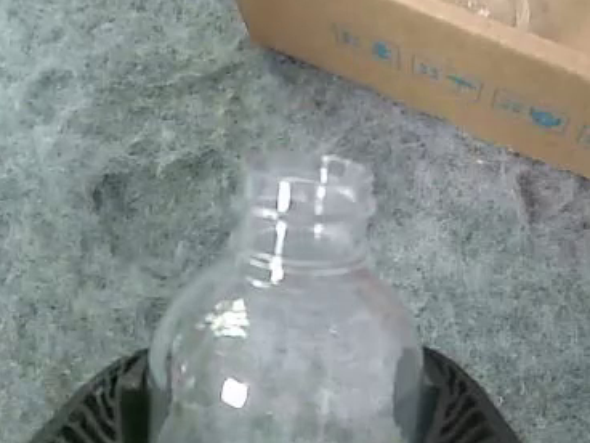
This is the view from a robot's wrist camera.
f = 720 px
1. what is distance of the point at (531, 15) to the camera
A) 4.3 in
B) 20.1 in
C) 43.4 in
D) 9.3 in
D
2. Which is nearer to us in this shot, the point at (279, 92) or the point at (440, 333)?
A) the point at (279, 92)
B) the point at (440, 333)
B
3. From the camera's viewpoint, is the point at (39, 233) closer in than the point at (398, 16)?
A) No
B) Yes
A
4. quick check: the point at (307, 109) or the point at (576, 95) closer to cam?
A) the point at (576, 95)
B) the point at (307, 109)
A
5. How much distance lies between the point at (440, 333) and the point at (279, 92), point to point?
A) 7.2 in
B) 3.7 in
C) 13.9 in
D) 1.9 in
B
6. What is the true 3D distance from the point at (576, 95) to the point at (39, 233)?
A) 9.7 in
B) 6.7 in
B
